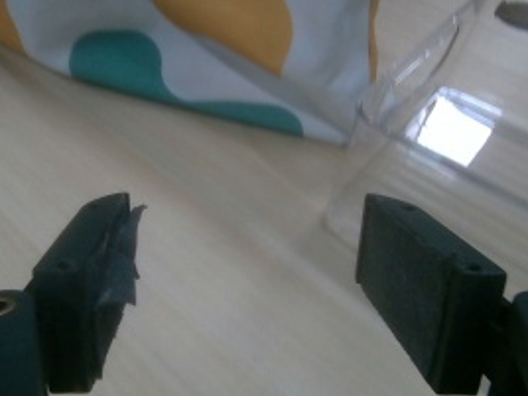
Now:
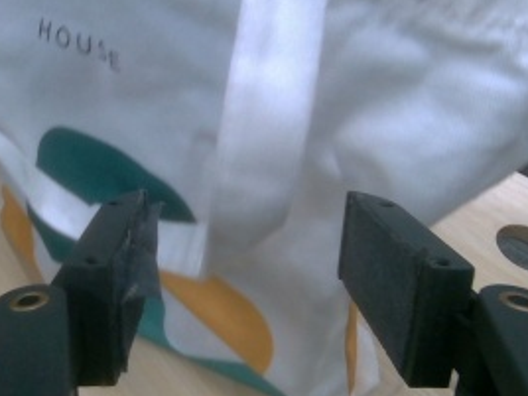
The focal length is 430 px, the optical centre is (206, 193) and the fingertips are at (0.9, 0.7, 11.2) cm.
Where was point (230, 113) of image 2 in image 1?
out of view
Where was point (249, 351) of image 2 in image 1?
[263, 45]
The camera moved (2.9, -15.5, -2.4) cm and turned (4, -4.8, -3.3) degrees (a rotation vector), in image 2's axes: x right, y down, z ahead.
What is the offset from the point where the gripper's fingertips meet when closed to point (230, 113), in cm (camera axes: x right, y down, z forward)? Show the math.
Same point in image 1: out of view, so can't triangulate
Estimated depth ≈ 10.5 cm
Right of the camera = (x − centre x) × depth ÷ focal length = (230 − 206) × 10.5 ÷ 430 = 0.6 cm
Down from the camera = (y − centre y) × depth ÷ focal length = (113 − 193) × 10.5 ÷ 430 = -2.0 cm
Offset = (right, down, depth) − fingertips = (0.6, -2.0, 10.5) − (0.9, 0.7, 11.2) = (-0.3, -2.7, -0.7) cm
Between the fingers? no
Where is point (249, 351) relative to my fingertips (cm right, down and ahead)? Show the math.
Same point in image 1: (263, 45)
Lens distortion: small
With the camera's turn undone = (263, 45) rotated by (-4, 4.8, 3.3) degrees = (306, 80)
Disparity in y = 80 − 351 = -271 px
Pixels from centre = 80 − 193 = -113 px
Depth = (focal length × move down − pixels from centre × move ahead) ÷ disparity = (430 × (-15.5) − (-113) × (-2.4)) ÷ (-271) = (-6665 − 271.2) ÷ (-271) = -6936.2 ÷ (-271) = 25.6 cm
Right of the camera = (x − centre x) × depth ÷ focal length = (249 − 206) × 25.6 ÷ 430 = 2.6 cm
Down from the camera = (y − centre y) × depth ÷ focal length = (351 − 193) × 25.6 ÷ 430 = 9.4 cm
Offset = (right, down, depth) − fingertips = (2.6, 9.4, 25.6) − (0.9, 0.7, 11.2) = (1.7, 8.7, 14.4) cm
Between the fingers? no
